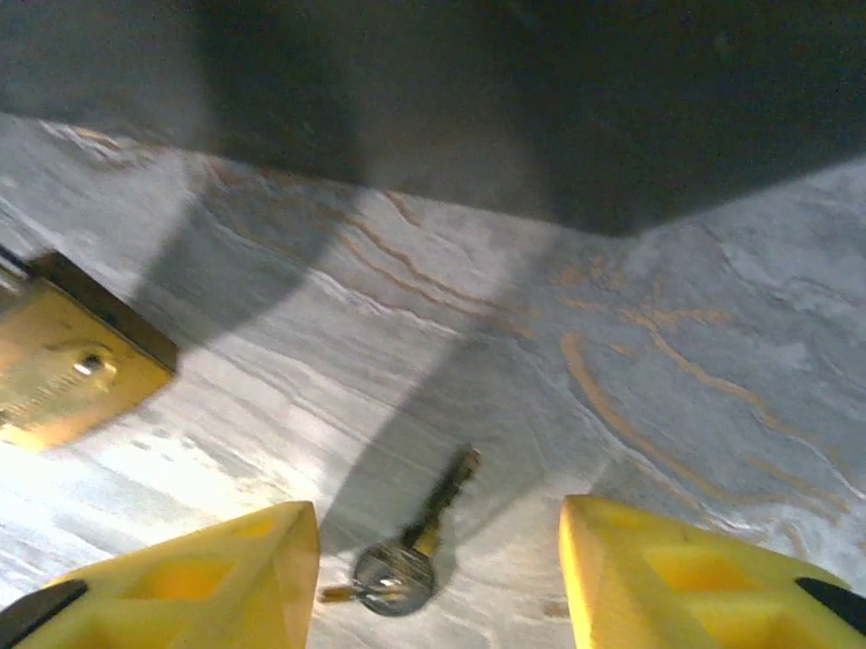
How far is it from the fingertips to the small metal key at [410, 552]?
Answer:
0.8 centimeters.
